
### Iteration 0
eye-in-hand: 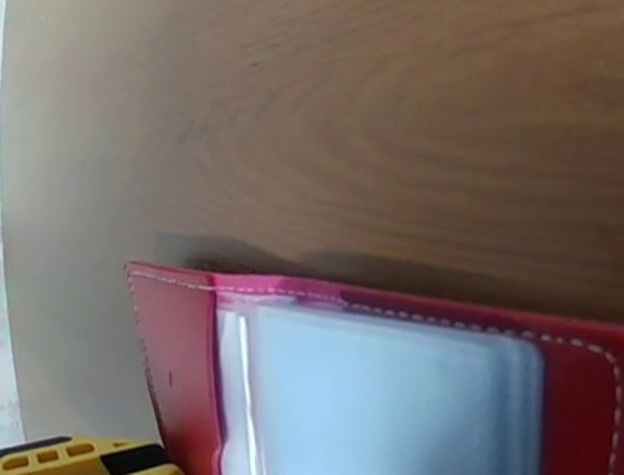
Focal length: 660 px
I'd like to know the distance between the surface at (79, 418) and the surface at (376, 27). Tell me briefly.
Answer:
Around 30 centimetres.
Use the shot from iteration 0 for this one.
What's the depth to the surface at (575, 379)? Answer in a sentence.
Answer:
It's about 8 centimetres away.
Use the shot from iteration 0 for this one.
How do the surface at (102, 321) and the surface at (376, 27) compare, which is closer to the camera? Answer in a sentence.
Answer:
The surface at (376, 27) is the nearer one.

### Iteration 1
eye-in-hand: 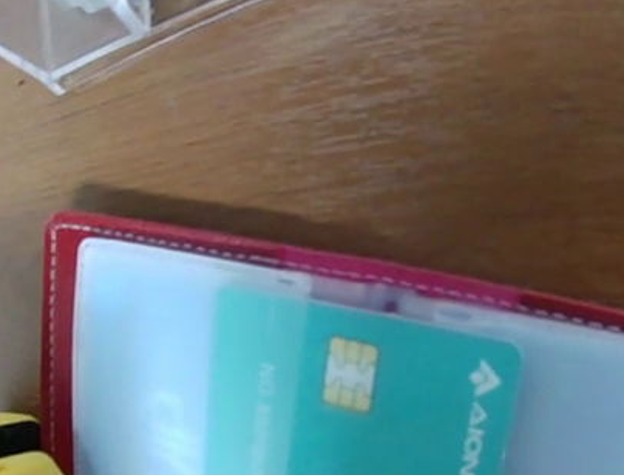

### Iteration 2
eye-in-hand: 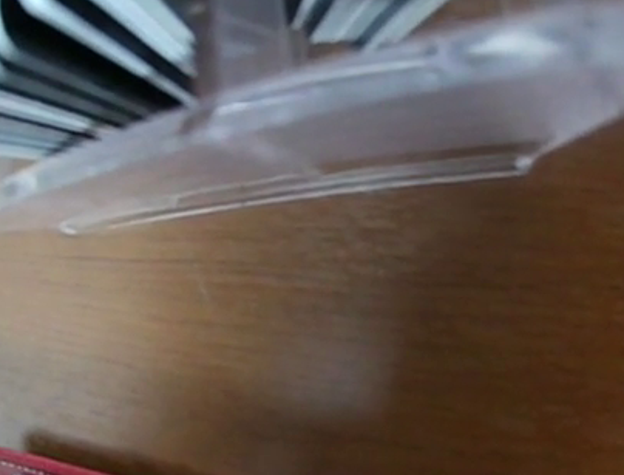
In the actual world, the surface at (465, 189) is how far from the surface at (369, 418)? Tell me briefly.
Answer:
~4 centimetres
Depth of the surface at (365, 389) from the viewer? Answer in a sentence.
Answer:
It's about 10 centimetres away.
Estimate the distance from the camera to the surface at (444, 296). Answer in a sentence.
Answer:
It's about 10 centimetres away.

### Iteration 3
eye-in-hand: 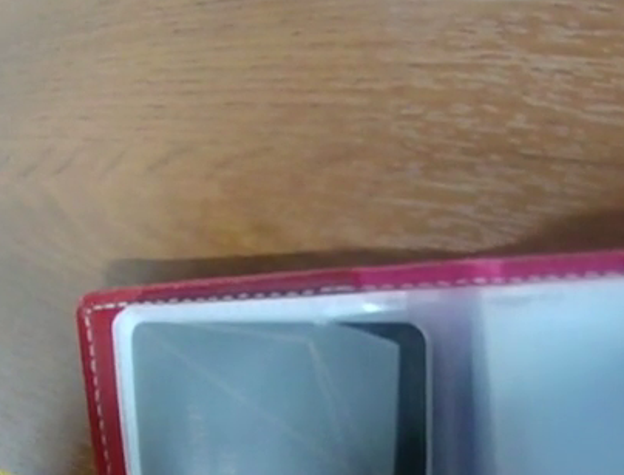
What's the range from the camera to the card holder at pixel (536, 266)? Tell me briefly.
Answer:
About 8 centimetres from the camera.

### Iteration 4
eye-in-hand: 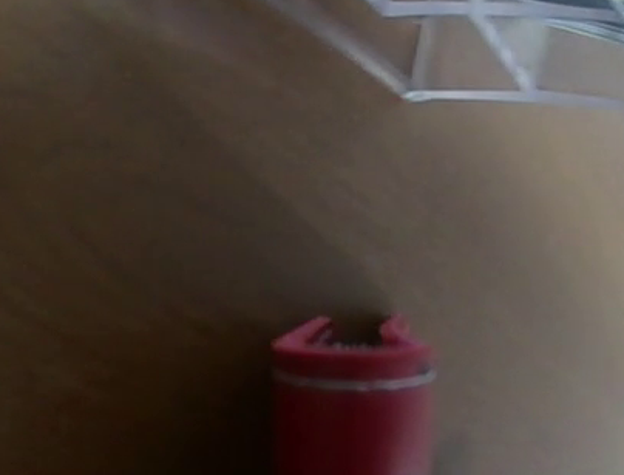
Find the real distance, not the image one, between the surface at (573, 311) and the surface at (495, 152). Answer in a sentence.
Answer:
My estimate is 7 centimetres.
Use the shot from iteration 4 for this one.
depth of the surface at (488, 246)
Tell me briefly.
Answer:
Somewhere near 17 centimetres.

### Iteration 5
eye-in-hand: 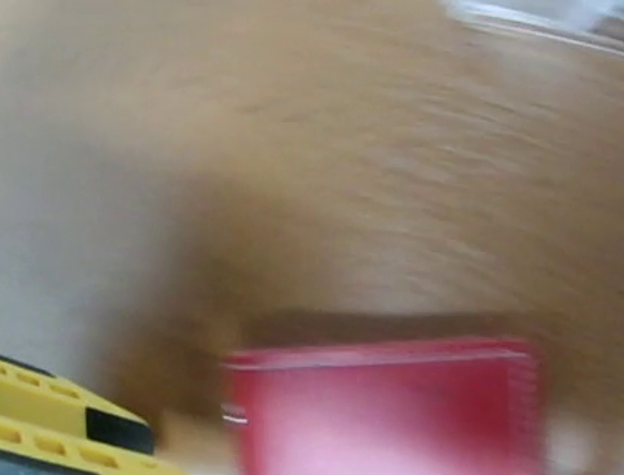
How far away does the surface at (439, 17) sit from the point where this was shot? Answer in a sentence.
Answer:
The surface at (439, 17) sits about 17 centimetres away.
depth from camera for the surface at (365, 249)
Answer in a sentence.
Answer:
The surface at (365, 249) sits about 17 centimetres away.
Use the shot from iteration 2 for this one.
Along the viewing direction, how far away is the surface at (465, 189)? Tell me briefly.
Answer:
Close to 9 centimetres.
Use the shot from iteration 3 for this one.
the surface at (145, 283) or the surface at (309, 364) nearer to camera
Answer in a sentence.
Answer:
The surface at (309, 364) is in front.
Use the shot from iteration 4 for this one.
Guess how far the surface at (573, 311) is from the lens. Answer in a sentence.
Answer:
The camera is 20 centimetres from the surface at (573, 311).
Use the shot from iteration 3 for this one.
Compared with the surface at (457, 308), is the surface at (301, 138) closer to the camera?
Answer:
no
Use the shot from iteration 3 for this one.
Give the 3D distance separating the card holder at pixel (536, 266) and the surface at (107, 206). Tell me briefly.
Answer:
Close to 9 centimetres.
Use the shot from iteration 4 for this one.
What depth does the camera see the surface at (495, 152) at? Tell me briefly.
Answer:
17 centimetres, roughly.
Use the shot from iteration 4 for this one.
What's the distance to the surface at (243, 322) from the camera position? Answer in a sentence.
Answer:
I'd estimate 12 centimetres.
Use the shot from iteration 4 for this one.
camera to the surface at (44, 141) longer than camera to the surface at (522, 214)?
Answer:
no
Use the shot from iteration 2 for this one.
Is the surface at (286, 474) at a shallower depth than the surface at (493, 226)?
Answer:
no
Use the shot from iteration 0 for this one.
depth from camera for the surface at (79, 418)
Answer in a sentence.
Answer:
The camera is 34 centimetres from the surface at (79, 418).
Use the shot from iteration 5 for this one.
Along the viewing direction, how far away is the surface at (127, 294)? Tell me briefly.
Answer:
About 20 centimetres.
